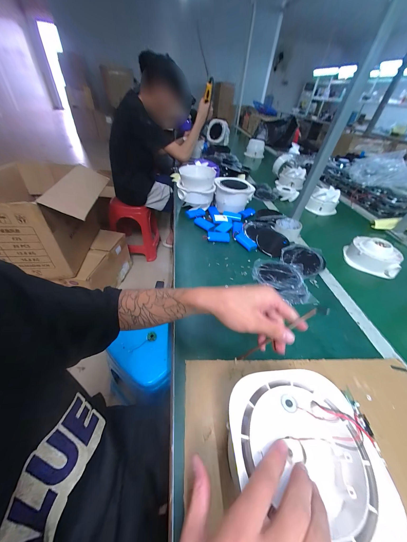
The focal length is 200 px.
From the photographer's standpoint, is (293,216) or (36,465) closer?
(36,465)

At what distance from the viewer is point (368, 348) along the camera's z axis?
38.4cm

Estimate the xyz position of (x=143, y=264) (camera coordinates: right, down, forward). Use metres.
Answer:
(-0.526, -0.057, 1.719)

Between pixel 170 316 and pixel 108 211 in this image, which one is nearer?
pixel 170 316

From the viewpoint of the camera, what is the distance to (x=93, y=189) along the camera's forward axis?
1.20 meters

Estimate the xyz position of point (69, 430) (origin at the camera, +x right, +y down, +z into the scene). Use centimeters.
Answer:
(-18.4, 21.9, 27.0)

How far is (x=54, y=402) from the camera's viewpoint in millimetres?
262

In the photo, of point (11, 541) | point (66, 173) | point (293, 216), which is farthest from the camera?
point (66, 173)

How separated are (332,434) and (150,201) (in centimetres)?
153.6

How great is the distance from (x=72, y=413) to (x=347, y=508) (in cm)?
32.8

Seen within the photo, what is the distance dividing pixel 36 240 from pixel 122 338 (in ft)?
2.05

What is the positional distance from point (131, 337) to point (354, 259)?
2.524ft

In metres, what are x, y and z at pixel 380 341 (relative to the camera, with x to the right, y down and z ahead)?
(0.364, 0.146, 0.405)

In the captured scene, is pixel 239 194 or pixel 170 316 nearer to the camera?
pixel 170 316

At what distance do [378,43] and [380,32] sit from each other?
0.01 meters

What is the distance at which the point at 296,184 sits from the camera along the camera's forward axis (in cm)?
110.7

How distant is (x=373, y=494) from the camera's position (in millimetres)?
173

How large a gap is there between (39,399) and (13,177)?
4.780ft

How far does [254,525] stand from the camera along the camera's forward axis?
0.13 m

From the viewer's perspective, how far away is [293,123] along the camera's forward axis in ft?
7.38

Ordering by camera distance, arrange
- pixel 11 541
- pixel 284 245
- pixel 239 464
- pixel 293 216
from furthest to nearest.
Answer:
1. pixel 293 216
2. pixel 284 245
3. pixel 11 541
4. pixel 239 464

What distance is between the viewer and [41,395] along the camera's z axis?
0.816 ft

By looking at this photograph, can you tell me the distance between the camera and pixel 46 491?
0.25 metres
